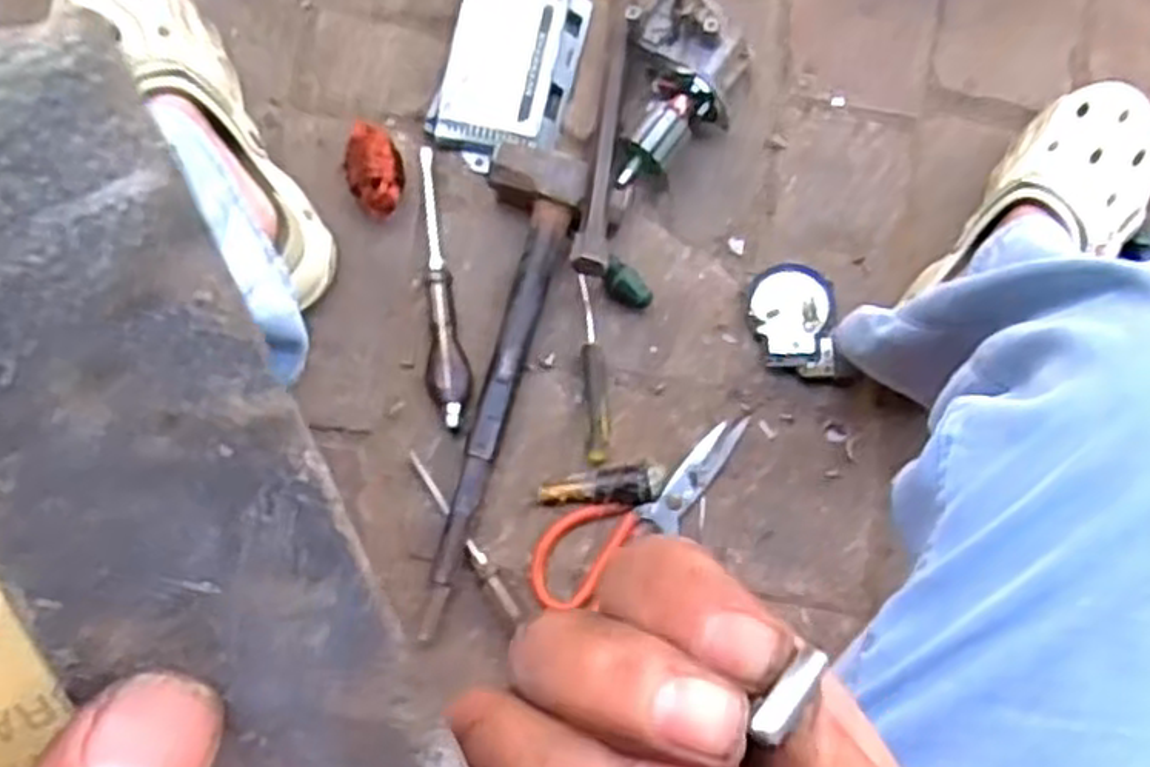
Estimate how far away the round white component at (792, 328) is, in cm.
76.7
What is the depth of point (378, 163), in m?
0.72
